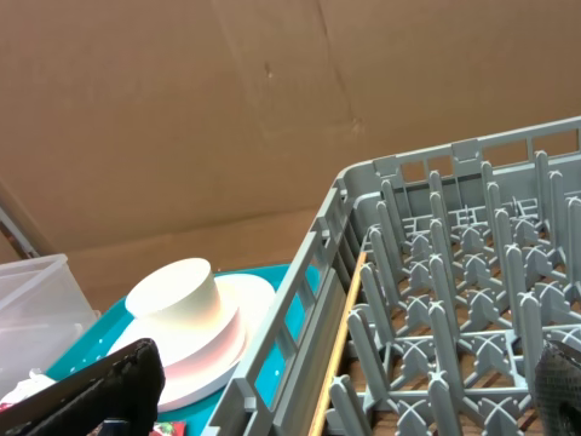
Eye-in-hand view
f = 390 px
Moving straight along its axis, the tool tip reaches the level of the dish rack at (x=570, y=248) after 8.3 inches.
The dish rack is positioned to the gripper's right.
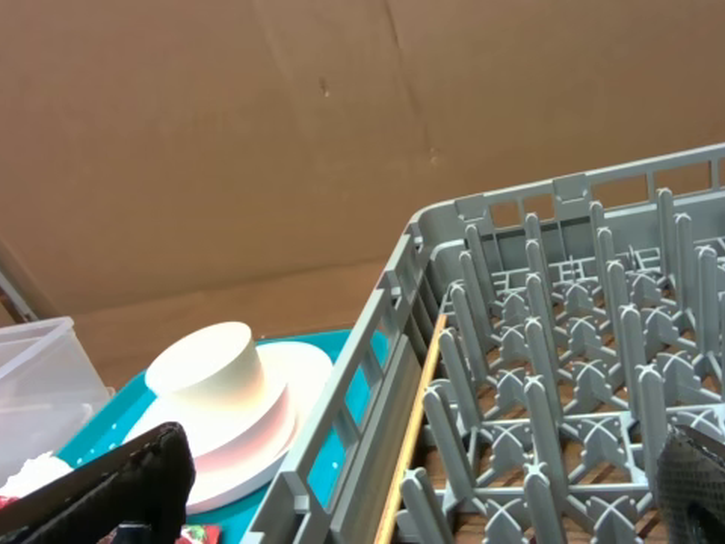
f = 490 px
Moving straight along its axis, the tool tip reaches the level of the dish rack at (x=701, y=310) after 8.3 inches.
The dish rack is positioned to the gripper's right.
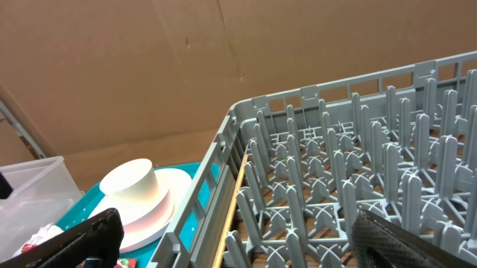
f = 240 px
Moving straight along its axis, the tool tip reaches the level of the dish rack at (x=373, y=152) after 8.3 inches.
The dish rack is positioned to the gripper's right.
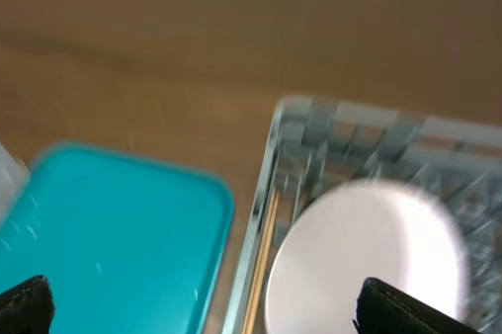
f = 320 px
Moving straight along its axis, the tool tip reaches the level of the teal tray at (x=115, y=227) after 11.4 inches.
The teal tray is positioned to the gripper's left.
